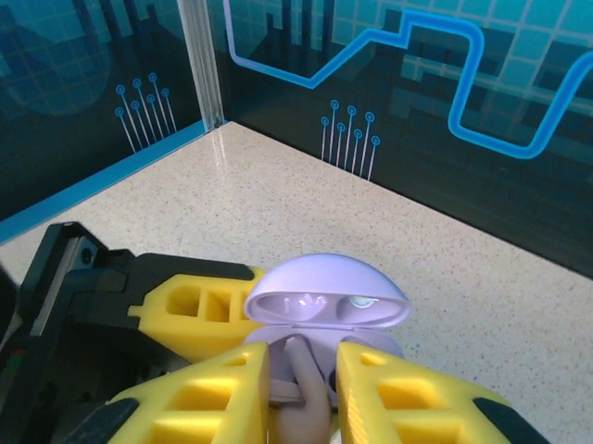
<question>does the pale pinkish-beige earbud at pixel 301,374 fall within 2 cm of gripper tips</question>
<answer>yes</answer>
